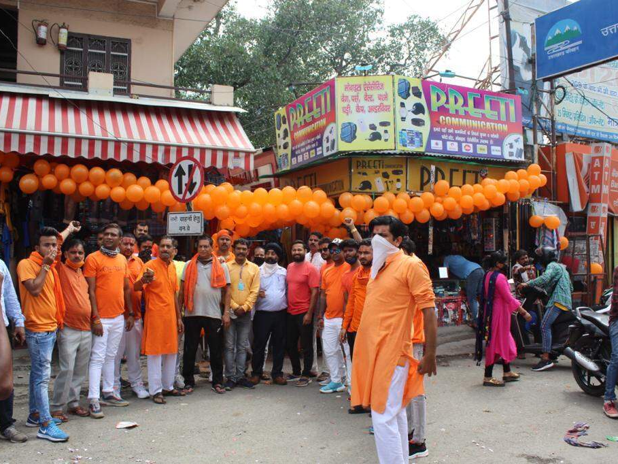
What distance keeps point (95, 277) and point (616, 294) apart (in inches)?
218

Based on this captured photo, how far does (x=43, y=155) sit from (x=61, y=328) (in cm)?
495

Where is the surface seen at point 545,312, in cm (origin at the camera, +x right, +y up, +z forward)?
(358, -122, 855)

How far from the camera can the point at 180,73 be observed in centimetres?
2040

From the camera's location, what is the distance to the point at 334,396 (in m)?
6.80

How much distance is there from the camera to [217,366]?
7.04 m

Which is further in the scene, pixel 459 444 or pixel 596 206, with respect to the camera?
pixel 596 206

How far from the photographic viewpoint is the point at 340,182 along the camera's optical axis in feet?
36.0

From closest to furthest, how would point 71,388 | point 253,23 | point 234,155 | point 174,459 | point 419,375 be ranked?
point 419,375 < point 174,459 < point 71,388 < point 234,155 < point 253,23

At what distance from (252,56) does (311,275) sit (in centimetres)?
1420

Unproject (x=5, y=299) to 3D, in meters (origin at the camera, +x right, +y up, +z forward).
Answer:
(-2.73, -0.61, 5.07)

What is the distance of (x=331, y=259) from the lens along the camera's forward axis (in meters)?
7.59

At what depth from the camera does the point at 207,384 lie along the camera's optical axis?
7452mm

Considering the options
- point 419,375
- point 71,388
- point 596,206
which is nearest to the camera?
point 419,375

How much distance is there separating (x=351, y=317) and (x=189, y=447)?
86.0 inches

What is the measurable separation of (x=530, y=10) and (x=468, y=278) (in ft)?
28.9

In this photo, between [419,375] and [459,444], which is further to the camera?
[459,444]

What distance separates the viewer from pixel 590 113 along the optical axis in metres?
16.5

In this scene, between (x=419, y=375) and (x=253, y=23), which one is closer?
(x=419, y=375)

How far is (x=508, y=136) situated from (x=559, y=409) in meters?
6.85

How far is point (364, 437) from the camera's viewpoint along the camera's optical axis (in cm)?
525

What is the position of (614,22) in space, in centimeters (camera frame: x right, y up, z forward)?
(607, 416, 1125)

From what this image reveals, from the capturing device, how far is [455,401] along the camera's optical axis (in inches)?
259
